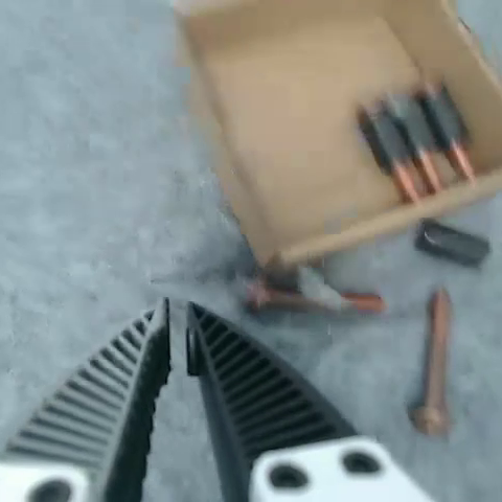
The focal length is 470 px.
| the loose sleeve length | 4 cm. |
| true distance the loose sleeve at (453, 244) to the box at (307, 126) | 10 cm. |
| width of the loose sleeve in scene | 2 cm. |
